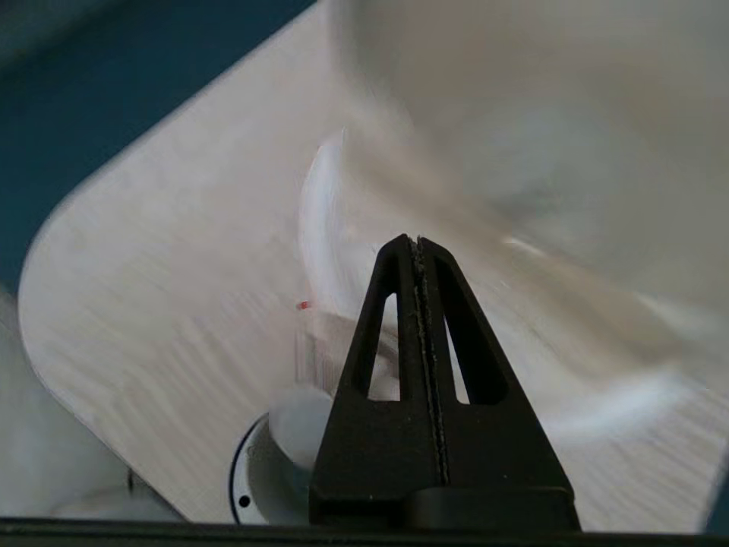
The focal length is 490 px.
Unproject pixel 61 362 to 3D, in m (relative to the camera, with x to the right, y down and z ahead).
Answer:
(-0.265, 0.077, 0.423)

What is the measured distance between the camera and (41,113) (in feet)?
2.897

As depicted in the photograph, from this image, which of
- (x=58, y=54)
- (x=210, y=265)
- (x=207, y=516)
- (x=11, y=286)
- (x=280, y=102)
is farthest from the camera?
(x=58, y=54)

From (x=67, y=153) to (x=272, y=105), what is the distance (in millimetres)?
509

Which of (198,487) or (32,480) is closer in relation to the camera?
(198,487)

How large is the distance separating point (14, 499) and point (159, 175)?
0.969m

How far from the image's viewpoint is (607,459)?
42.0 cm

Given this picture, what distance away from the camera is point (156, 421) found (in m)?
0.410

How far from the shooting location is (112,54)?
0.955 meters

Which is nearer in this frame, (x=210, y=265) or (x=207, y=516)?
(x=207, y=516)

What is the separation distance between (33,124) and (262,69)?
1.847 feet

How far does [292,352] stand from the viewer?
0.442 m

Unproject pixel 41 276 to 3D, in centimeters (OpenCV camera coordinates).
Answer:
(-30.2, 0.3, 45.2)

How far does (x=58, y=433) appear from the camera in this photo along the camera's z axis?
1.102 m

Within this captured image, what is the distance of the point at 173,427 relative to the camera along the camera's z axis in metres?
0.409

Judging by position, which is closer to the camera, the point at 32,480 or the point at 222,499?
the point at 222,499

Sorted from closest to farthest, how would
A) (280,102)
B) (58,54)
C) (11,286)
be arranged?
(280,102) → (11,286) → (58,54)

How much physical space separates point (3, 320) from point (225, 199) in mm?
1049

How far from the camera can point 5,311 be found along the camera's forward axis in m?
1.211

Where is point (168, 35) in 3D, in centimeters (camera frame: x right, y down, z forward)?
(-39.8, -48.4, 98.4)

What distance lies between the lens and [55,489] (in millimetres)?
1059

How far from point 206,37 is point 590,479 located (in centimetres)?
101.2

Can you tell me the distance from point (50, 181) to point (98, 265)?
47.9 centimetres
